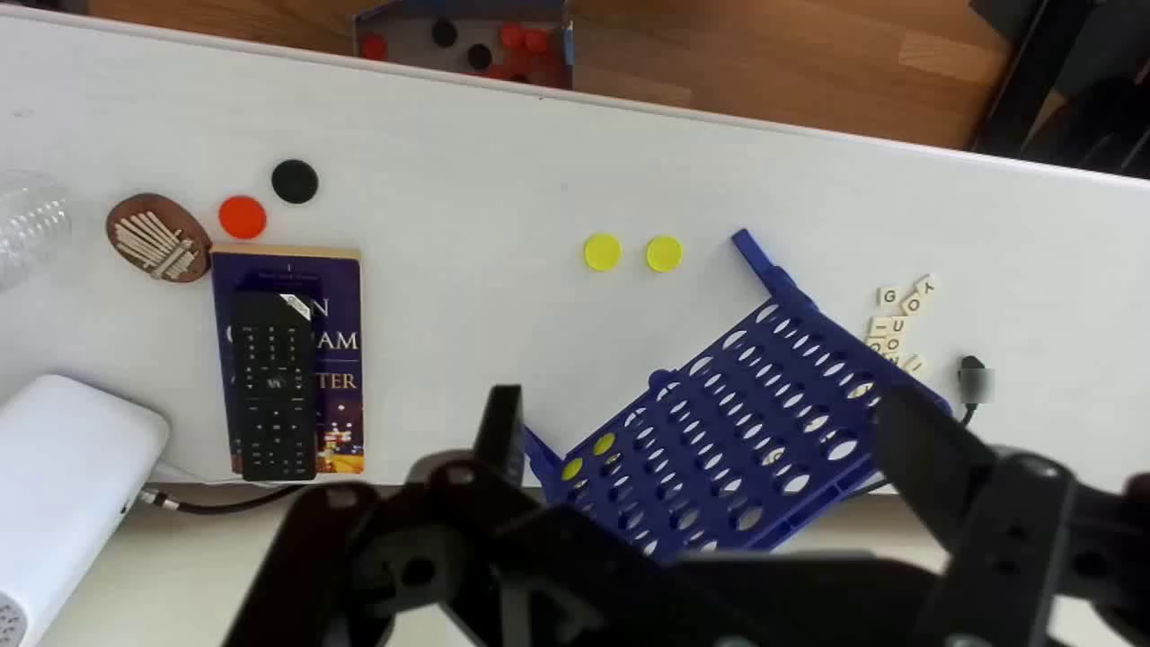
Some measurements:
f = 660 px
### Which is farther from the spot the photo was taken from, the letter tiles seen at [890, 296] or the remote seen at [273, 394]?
I'd go with the letter tiles.

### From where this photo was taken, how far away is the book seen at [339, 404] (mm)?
The camera is 569 millimeters from the book seen at [339, 404].

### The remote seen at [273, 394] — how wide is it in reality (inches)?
The remote seen at [273, 394]: about 2.5 inches.

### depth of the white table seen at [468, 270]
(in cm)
55.0 centimeters from the camera.

